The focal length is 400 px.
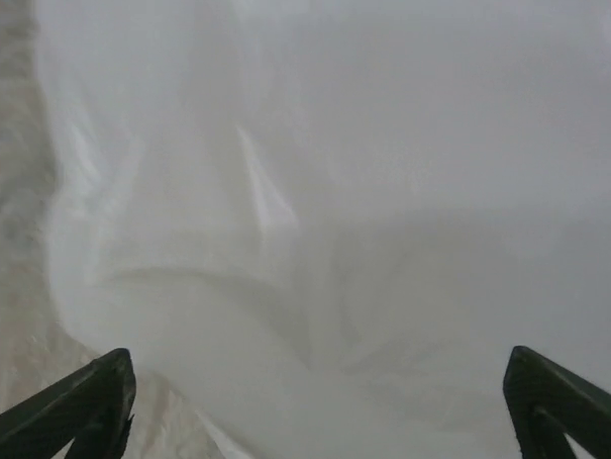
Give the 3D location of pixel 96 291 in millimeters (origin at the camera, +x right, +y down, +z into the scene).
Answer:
(-127, 38, 240)

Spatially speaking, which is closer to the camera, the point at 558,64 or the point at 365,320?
the point at 365,320

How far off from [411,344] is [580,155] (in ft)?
0.54

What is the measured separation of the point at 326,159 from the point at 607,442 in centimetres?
21.8

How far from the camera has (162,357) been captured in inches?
8.71

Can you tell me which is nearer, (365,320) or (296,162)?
(365,320)

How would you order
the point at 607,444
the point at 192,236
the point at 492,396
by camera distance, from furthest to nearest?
the point at 192,236, the point at 492,396, the point at 607,444

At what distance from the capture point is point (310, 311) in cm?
22.4

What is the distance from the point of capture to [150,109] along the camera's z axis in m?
0.29

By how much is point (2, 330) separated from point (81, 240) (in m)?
0.07

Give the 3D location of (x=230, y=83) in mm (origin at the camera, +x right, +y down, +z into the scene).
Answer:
(-56, -110, 298)

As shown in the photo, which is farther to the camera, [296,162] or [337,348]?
[296,162]

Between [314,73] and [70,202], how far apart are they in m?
0.20

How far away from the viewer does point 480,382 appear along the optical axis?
0.20 meters

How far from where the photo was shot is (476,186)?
0.804 feet

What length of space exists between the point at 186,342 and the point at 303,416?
0.250ft

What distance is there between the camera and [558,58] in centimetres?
27.9

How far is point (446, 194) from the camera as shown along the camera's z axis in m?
0.24

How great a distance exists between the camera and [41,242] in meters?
0.26

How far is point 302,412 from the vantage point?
203 mm

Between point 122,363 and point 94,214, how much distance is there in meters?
0.20

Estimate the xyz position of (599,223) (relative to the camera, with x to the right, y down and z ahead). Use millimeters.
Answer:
(174, -3, 228)

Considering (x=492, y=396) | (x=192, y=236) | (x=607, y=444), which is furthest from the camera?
(x=192, y=236)
